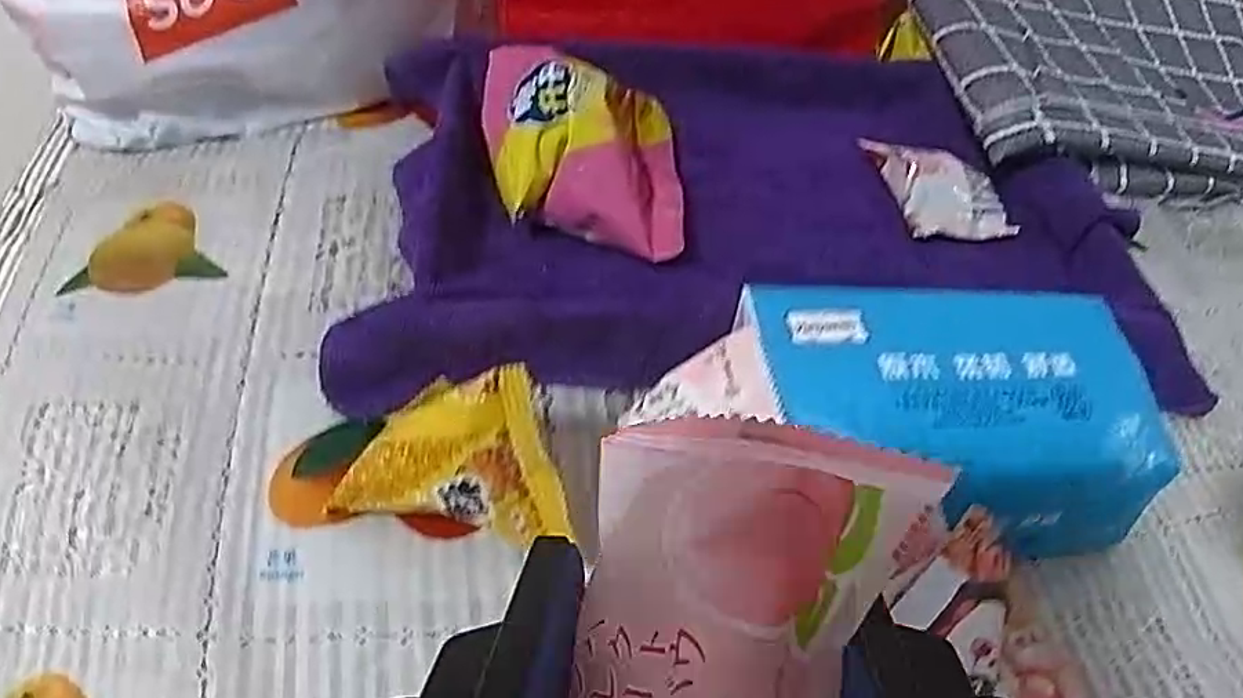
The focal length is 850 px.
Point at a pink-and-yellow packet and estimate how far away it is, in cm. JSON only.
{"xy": [593, 155], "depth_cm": 34.6}
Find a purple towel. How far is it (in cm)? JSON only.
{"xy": [780, 217], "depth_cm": 40.3}
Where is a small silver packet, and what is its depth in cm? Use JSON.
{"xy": [938, 196], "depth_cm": 40.2}
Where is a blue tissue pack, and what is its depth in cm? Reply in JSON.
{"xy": [966, 410], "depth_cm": 26.2}
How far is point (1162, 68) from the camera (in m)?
0.509
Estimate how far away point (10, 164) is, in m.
0.501
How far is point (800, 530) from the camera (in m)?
0.100
